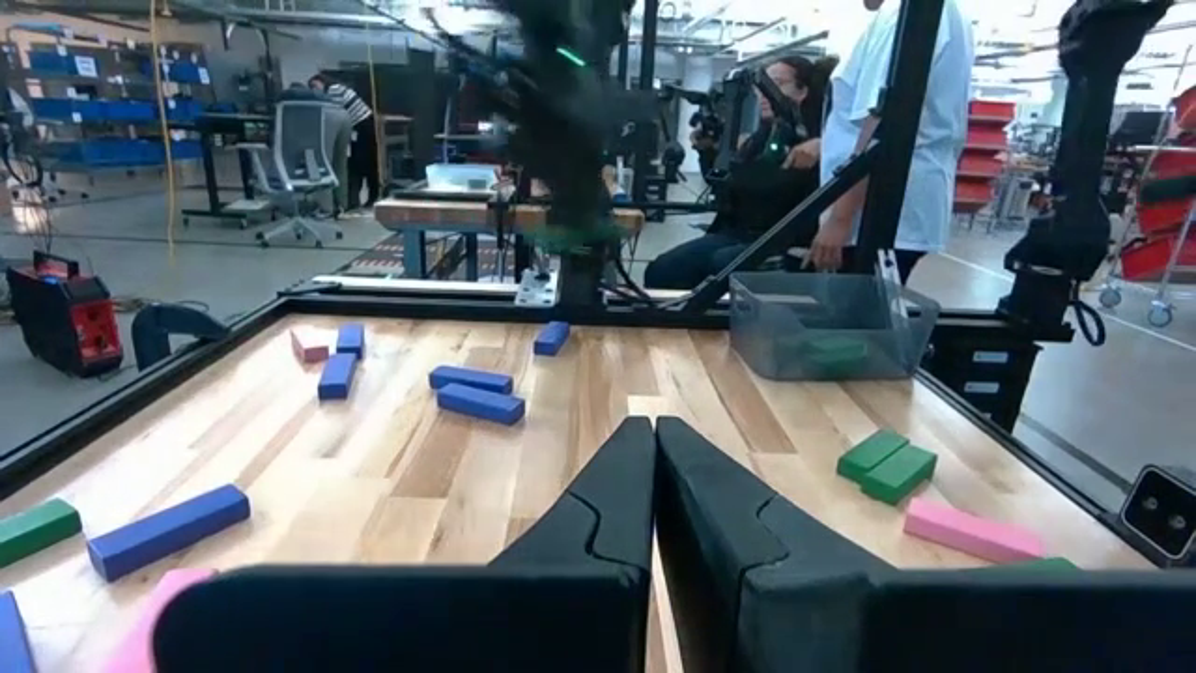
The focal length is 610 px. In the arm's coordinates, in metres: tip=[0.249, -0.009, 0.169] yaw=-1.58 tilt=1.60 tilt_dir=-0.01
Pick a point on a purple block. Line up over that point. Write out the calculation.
Purple block: at (172, 529)
Spot straight below the gripper: below the picture
Gap right in the picture ≈ -0.252 m
Gap up in the picture ≈ 0.191 m
Picture right, in the arm's axes = (cos(yaw), sin(yaw)) = (cos(-1.58), sin(-1.58)) = (-0.009, -1.000)
Picture up, in the arm's axes = (-sin(yaw), cos(yaw)) = (1.000, -0.009)
Move = gap right × picture right + gap up × picture up = -0.252 × (-0.009, -1.000) + 0.191 × (1.000, -0.009) = (0.193, 0.250) m
Target = tip + move = (0.249, -0.009) + (0.193, 0.250) = (0.442, 0.241) m
Length of the move = √(0.193² + 0.250²) = 0.316 m
Already lined up (within 0.02 m)? 0.316 ≥ 0.02, so no
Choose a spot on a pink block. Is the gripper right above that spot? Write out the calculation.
Pink block: at (940, 524)
Spot straight below the gripper: below the picture
Gap right in the picture ≈ 0.211 m
Gap up in the picture ≈ 0.231 m
Picture right, in the arm's axes = (cos(yaw), sin(yaw)) = (cos(-1.58), sin(-1.58)) = (-0.009, -1.000)
Picture up, in the arm's axes = (-sin(yaw), cos(yaw)) = (1.000, -0.009)
Move = gap right × picture right + gap up × picture up = 0.211 × (-0.009, -1.000) + 0.231 × (1.000, -0.009) = (0.229, -0.213) m
Target = tip + move = (0.249, -0.009) + (0.229, -0.213) = (0.478, -0.222) m
Length of the move = √(0.229² + (-0.213)²) = 0.313 m
Lined up (within 0.02 m)? 0.313 ≥ 0.02, so no
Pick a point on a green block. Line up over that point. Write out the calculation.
Green block: at (899, 475)
Spot straight below the gripper: below the picture
Gap right in the picture ≈ 0.210 m
Gap up in the picture ≈ 0.288 m
Picture right, in the arm's axes = (cos(yaw), sin(yaw)) = (cos(-1.58), sin(-1.58)) = (-0.009, -1.000)
Picture up, in the arm's axes = (-sin(yaw), cos(yaw)) = (1.000, -0.009)
Move = gap right × picture right + gap up × picture up = 0.210 × (-0.009, -1.000) + 0.288 × (1.000, -0.009) = (0.286, -0.213) m
Target = tip + move = (0.249, -0.009) + (0.286, -0.213) = (0.535, -0.222) m
Length of the move = √(0.286² + (-0.213)²) = 0.357 m
Already lined up (within 0.02 m)? 0.357 ≥ 0.02, so no
